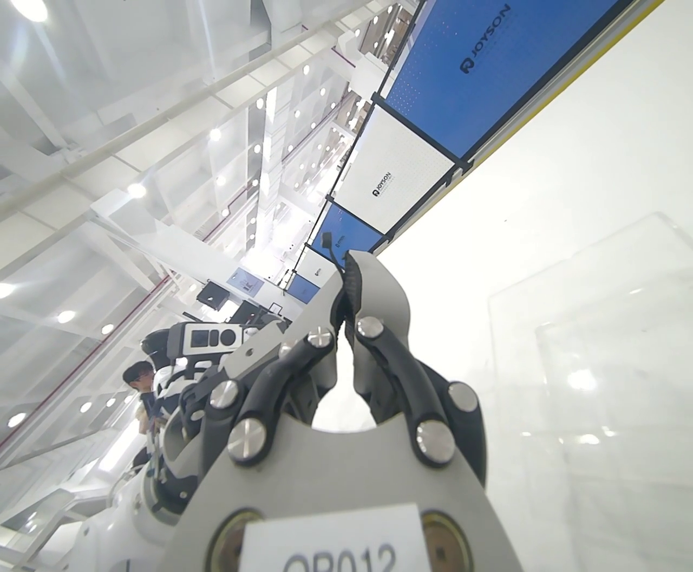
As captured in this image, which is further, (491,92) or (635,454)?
(491,92)

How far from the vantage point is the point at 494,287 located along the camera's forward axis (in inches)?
9.93

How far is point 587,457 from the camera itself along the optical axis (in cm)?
12.2

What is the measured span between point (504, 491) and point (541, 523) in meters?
0.023

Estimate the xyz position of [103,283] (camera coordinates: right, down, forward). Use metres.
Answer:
(-5.557, 0.222, 5.378)

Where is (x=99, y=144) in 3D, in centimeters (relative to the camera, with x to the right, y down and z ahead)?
(-455.4, -232.6, 432.4)

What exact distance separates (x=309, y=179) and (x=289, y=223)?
151.4 cm

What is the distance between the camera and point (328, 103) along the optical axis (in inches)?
286.10

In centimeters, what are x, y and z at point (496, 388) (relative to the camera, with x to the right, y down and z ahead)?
(11.3, 8.8, 18.8)

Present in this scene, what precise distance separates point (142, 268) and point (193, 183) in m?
2.472

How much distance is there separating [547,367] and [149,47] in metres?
6.667

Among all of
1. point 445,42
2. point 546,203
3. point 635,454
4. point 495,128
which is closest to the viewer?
point 635,454

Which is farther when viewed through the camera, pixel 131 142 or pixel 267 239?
pixel 267 239

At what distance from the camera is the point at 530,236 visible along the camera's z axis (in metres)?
0.247

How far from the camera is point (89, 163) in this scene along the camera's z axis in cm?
406.5

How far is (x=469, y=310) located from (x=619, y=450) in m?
0.159

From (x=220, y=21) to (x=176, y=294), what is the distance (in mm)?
6261

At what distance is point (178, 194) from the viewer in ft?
18.194

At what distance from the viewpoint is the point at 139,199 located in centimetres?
484.0

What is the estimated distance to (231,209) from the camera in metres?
7.066

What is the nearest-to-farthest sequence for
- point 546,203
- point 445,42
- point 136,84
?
point 546,203 < point 445,42 < point 136,84

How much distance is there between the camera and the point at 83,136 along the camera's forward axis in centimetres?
409.9

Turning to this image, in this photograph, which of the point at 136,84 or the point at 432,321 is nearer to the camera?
the point at 432,321
